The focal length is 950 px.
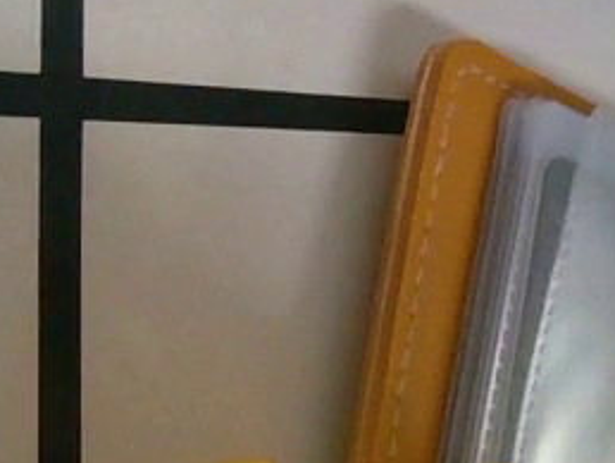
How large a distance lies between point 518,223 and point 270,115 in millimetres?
29

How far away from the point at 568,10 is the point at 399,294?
0.167ft

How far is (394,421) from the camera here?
98 millimetres

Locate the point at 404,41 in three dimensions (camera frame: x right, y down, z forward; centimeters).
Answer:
(1.1, -2.2, 10.8)

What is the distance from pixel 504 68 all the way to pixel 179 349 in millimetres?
52

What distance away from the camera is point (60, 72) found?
0.09 m

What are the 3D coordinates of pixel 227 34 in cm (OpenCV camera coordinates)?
(-0.8, -2.0, 9.6)

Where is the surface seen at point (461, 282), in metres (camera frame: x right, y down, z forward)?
(0.017, 0.005, 0.101)

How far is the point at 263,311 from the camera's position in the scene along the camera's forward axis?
0.10 metres

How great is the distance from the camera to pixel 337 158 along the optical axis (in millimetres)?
104

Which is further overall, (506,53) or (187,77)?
(506,53)

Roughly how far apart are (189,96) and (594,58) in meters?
0.06

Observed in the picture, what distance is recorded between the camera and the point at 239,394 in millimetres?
98

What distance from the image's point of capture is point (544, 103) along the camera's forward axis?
0.10m

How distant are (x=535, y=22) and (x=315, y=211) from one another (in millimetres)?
42

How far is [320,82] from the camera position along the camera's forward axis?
0.336ft

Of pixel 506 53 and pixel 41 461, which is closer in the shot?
pixel 41 461

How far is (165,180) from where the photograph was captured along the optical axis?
0.305ft

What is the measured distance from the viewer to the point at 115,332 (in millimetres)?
91
